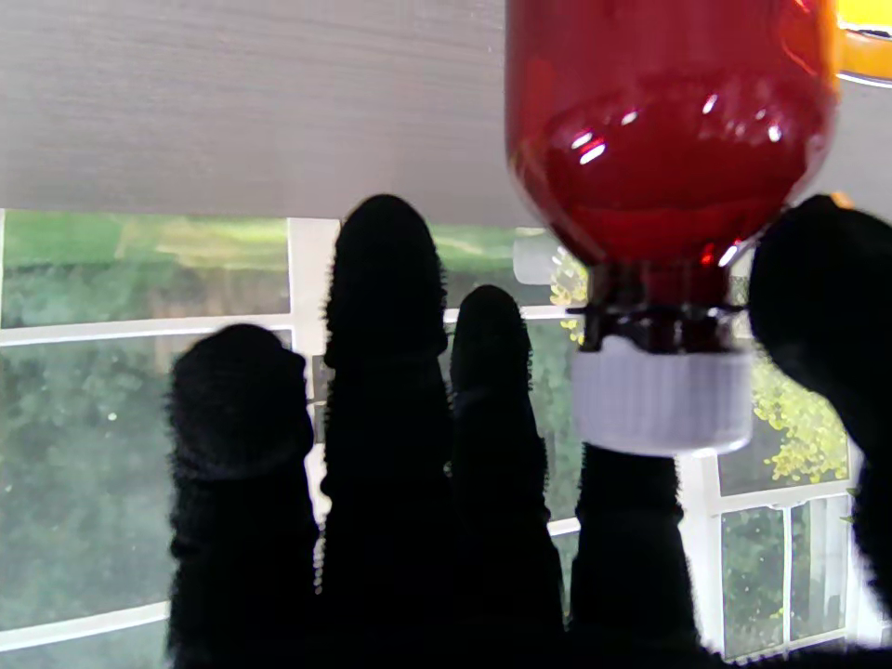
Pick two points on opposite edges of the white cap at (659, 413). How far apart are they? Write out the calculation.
True size ≈ 1.7 cm
Edge pixels: (655, 455), (667, 354)
Size in the image = √((667 − 655)² + (455 − 354)²) = 102 px
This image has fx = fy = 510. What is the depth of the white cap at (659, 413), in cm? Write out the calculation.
Distance = focal length × true size ÷ size in the image = 510 × 1.7 ÷ 102 = 8.5 cm
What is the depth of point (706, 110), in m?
0.077
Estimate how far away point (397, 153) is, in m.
0.303
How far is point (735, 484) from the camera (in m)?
0.551
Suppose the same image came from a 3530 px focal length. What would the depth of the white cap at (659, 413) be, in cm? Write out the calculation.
Distance = focal length × true size ÷ size in the image = 3530 × 1.7 ÷ 102 = 58.8 cm
